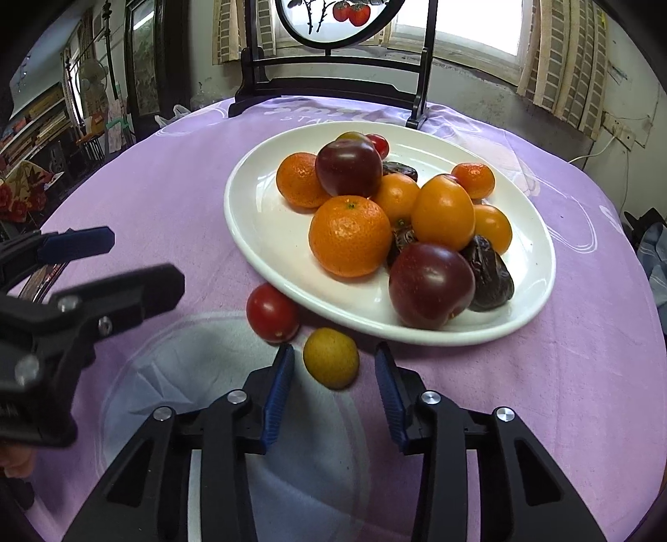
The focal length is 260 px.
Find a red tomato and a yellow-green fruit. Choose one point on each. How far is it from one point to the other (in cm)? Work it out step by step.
Red tomato: pixel (272, 315), depth ≈ 11.4 cm
Yellow-green fruit: pixel (329, 352), depth ≈ 10.5 cm
Offset in the image plane ≈ 3.0 cm
Depth offset = 11.4 - 10.5 = 0.9 cm
Total distance = √(offset in the image plane² + depth offset²) = √(3.0² + 0.9²) = 3.1 cm
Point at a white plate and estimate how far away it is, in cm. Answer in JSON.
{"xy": [269, 232], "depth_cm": 16.3}
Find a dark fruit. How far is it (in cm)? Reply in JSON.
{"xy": [432, 281], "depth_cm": 9.5}
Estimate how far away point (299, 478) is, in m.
0.089
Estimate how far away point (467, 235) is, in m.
0.112
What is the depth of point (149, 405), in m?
0.100
